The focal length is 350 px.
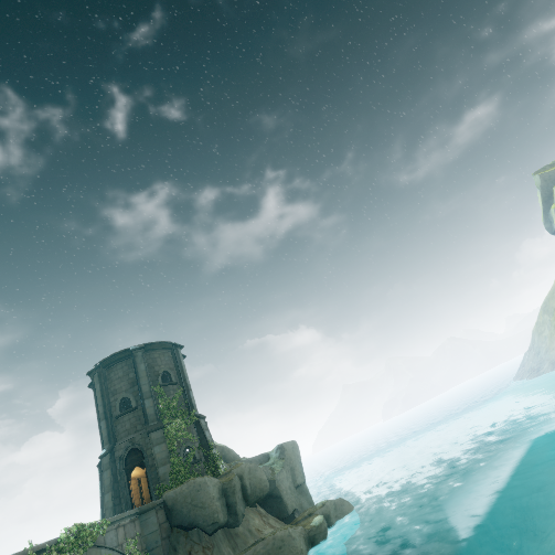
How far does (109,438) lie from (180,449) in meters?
4.63

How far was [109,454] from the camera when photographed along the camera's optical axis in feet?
74.7

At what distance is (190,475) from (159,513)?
136 inches

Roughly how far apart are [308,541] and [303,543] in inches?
29.3

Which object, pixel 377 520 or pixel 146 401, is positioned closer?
pixel 146 401

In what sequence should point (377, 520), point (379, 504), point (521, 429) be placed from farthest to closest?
point (379, 504) > point (377, 520) > point (521, 429)

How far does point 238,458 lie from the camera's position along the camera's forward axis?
3010cm

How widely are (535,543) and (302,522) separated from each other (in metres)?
18.0

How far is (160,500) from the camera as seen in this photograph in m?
19.9

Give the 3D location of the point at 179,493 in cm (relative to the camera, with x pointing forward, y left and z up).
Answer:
(1989, 535, -1148)

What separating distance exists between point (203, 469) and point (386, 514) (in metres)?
38.7

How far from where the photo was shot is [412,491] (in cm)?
5551

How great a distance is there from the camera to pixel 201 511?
1959 cm

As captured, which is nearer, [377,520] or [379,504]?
[377,520]

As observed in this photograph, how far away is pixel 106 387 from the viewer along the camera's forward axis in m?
25.0

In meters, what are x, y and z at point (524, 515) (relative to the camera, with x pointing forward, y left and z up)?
(29.28, -18.83, -18.06)

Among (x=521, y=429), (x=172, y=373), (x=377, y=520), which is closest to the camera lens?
(x=172, y=373)

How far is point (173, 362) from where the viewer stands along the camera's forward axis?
27.3 meters

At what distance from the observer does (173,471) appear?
21.7 meters

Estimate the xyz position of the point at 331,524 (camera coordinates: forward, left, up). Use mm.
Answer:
(22378, -3111, -14499)

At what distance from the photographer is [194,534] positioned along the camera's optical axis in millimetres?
19757

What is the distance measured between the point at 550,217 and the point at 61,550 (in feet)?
231

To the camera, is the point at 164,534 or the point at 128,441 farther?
the point at 128,441
